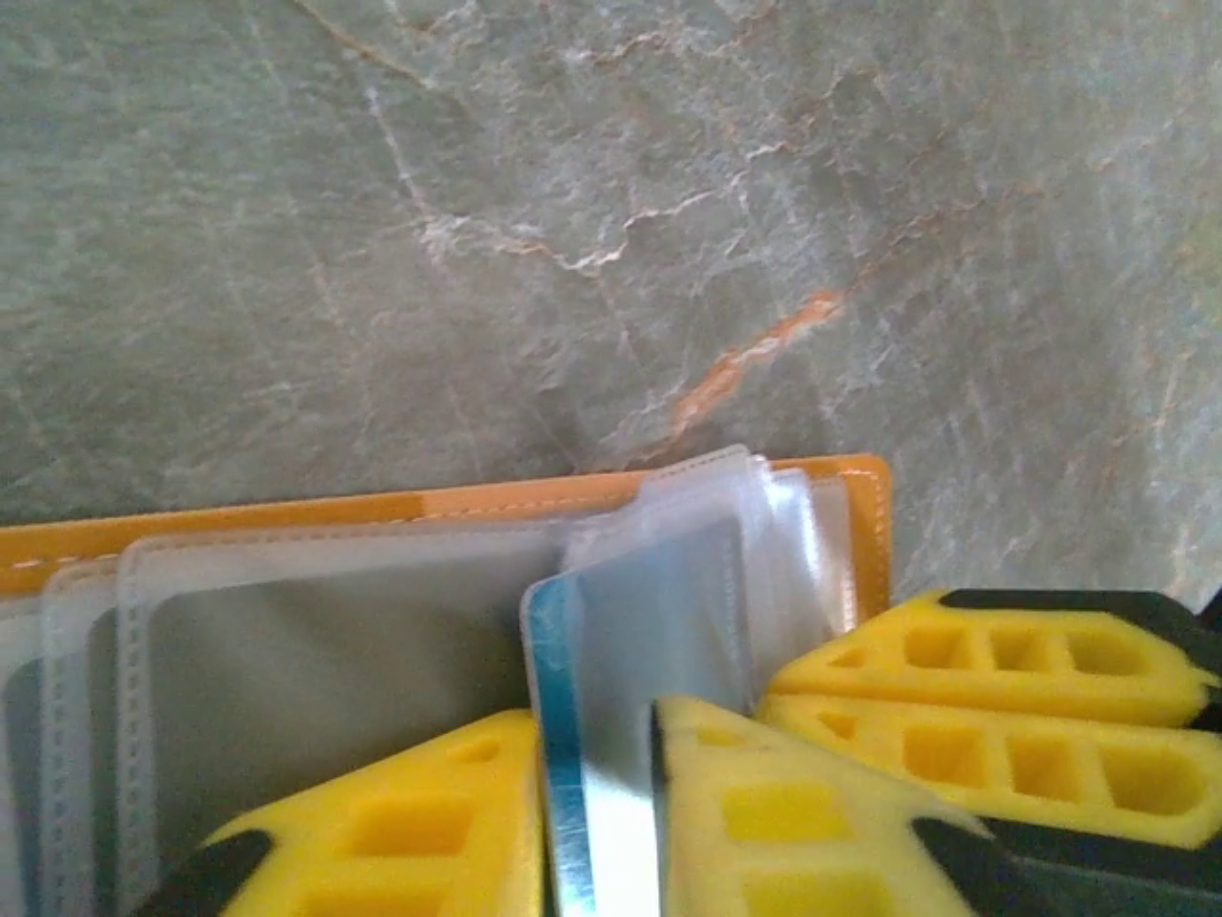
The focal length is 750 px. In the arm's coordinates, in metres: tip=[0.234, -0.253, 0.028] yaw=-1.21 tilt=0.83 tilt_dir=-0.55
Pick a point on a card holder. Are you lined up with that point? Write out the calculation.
Card holder: pixel (291, 658)
Spot straight below the gripper: (593, 731)
Gap right in the image ≈ -0.034 m
Gap up in the image ≈ 0.013 m
Image right, in the arm's axes = (cos(yaw), sin(yaw)) = (cos(-1.21), sin(-1.21)) = (0.353, -0.936)
Image up, in the arm's axes = (-sin(yaw), cos(yaw)) = (0.936, 0.353)
Move = gap right * image right + gap up * image up = -0.034 * (0.353, -0.936) + 0.013 * (0.936, 0.353) = (0.000, 0.036) m
New position = tip + move = (0.234, -0.253) + (0.000, 0.036) = (0.234, -0.217) m
Length of the move = sqrt(0.000^2 + 0.036^2) = 0.036 m
Lined up (within 0.02 m)? 0.036 >= 0.02, so no
